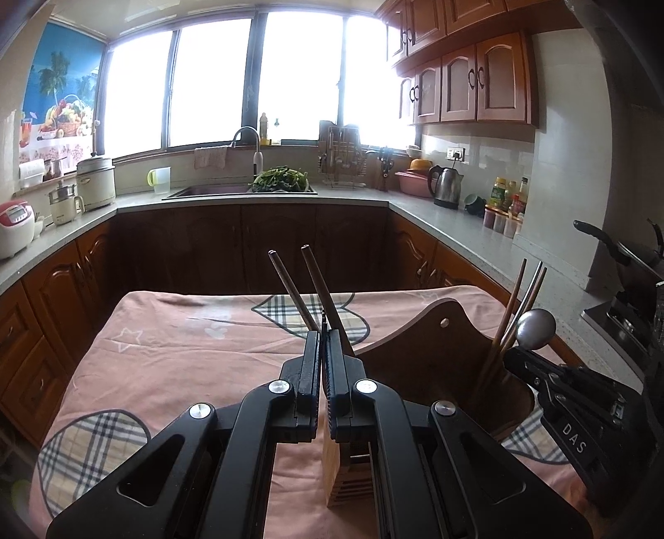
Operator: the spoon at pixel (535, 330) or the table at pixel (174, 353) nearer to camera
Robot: The spoon.
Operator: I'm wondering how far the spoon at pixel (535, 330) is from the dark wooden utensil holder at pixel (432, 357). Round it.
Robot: 0.08 metres.
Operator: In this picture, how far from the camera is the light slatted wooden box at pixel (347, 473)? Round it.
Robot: 0.11 metres.
